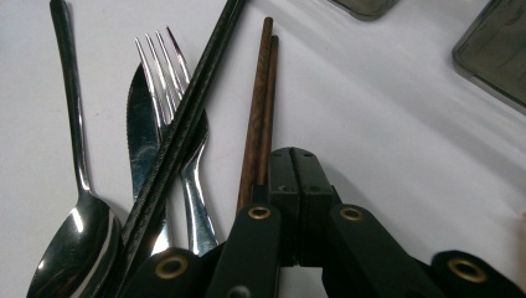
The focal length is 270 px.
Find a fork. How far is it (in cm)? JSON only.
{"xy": [163, 88], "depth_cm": 13.7}
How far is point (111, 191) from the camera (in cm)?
12.0
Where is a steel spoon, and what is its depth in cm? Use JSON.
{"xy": [76, 263], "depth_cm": 9.5}
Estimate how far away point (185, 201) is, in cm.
11.0
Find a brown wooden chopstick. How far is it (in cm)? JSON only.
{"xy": [259, 119], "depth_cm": 12.2}
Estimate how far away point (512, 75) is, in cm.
10.4
